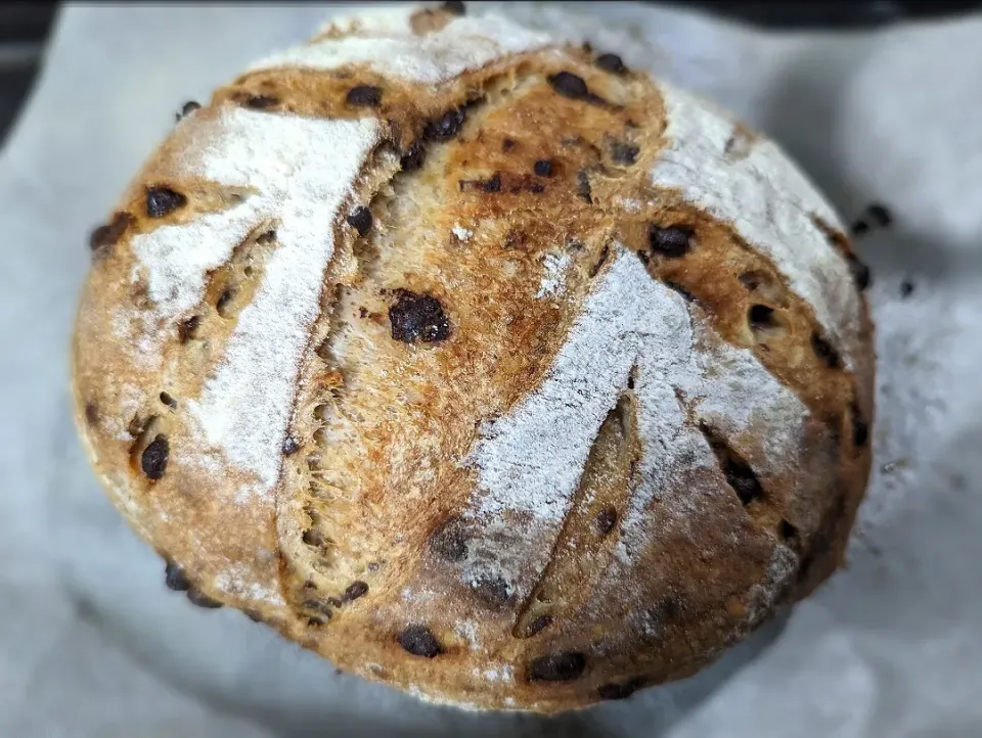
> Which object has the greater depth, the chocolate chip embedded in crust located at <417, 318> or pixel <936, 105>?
pixel <936, 105>
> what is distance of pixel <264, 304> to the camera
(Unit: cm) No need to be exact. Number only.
28
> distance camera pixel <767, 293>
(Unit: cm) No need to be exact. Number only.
29
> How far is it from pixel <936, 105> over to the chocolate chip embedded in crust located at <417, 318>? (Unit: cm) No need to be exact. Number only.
22
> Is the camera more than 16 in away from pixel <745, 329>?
no
